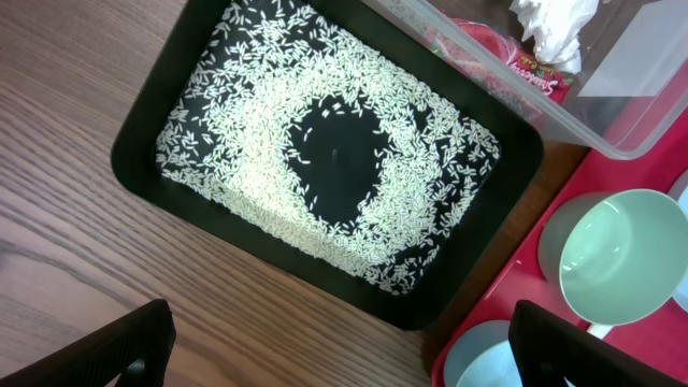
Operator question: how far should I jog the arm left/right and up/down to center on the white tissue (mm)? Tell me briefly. Just 150 millimeters right and 76 millimeters up.
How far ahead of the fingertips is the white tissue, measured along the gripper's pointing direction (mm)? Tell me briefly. Looks like 208 millimeters.
